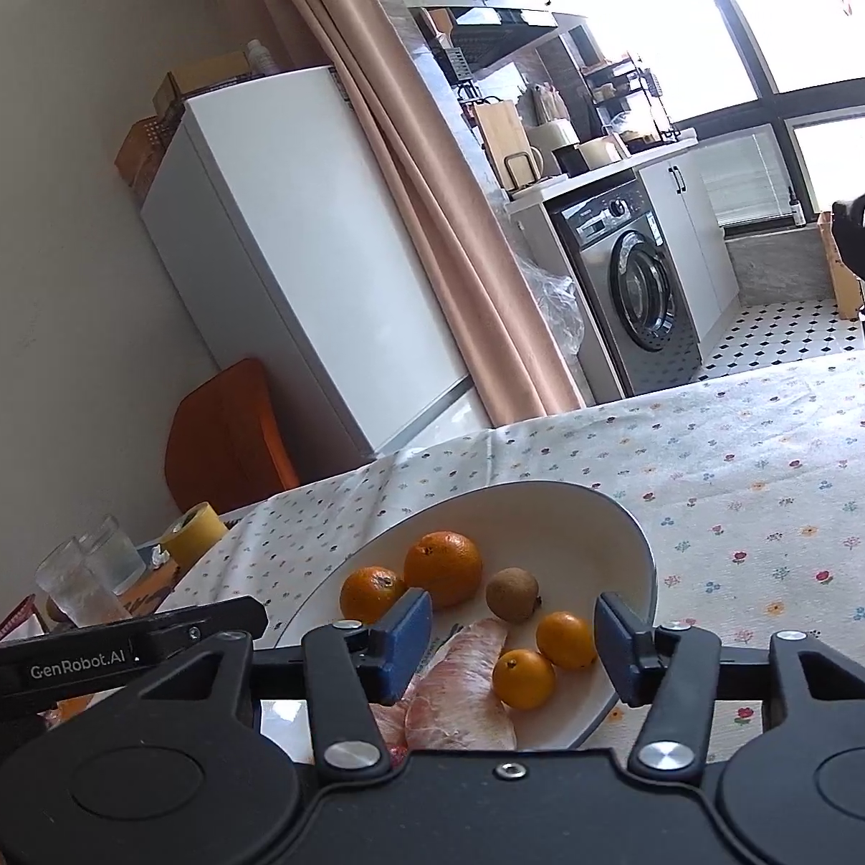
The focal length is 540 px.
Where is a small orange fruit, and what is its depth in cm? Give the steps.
Position in the image: (524, 674)
Edge pixels: (491, 679), (555, 679)
Apparent size = 555 - 491 = 64 px
Actual size ≈ 2.5 cm
Distance from the camera = focal length * actual size / apparent size = 540 * 2.5 / 64 = 21.1 cm
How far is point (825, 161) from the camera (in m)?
1.828
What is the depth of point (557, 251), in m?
1.430
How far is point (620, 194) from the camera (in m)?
1.641
